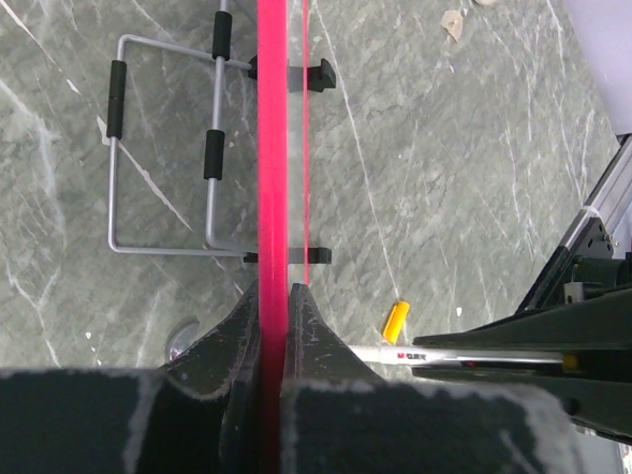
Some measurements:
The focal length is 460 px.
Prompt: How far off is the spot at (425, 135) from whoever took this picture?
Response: 0.483 meters

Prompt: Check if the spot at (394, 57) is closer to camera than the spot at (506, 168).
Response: yes

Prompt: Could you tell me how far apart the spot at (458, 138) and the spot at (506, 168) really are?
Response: 0.089 meters

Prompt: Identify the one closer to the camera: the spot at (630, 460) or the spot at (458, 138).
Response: the spot at (458, 138)

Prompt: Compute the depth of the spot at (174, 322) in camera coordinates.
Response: 0.337 meters

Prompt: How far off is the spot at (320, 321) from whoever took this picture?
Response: 0.107 meters

